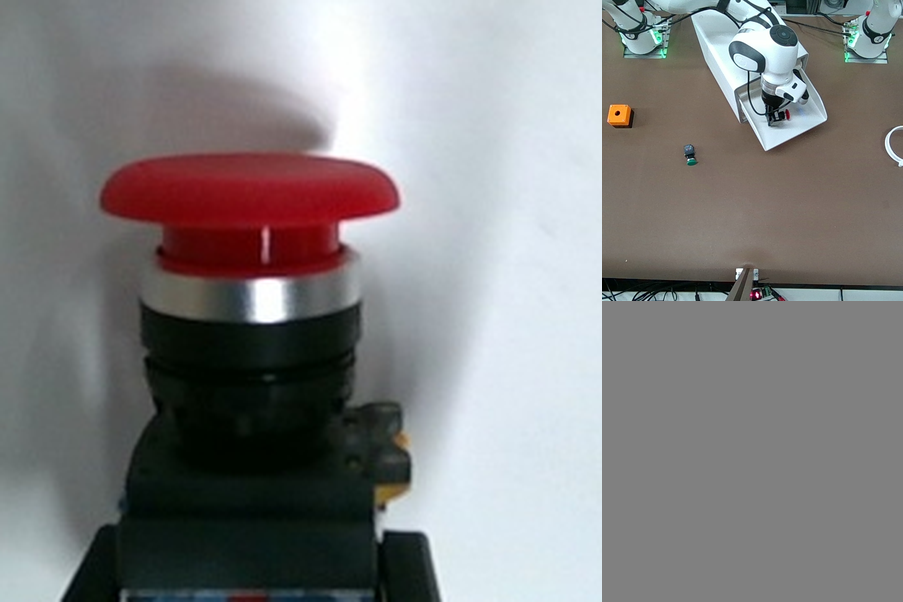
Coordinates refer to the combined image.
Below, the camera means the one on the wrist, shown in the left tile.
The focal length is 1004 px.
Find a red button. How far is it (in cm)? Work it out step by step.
Position in the image: (251, 192)
Endpoints: (117, 215), (373, 215)
Size in pixels = 373 - 117 = 256 px
Physical size ≈ 3.5 cm
Distance from the camera = focal length · physical size / size in pixels = 1004 · 3.5 / 256 = 13.7 cm
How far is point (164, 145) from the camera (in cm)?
17.4
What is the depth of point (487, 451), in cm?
19.6
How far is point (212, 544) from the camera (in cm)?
12.9
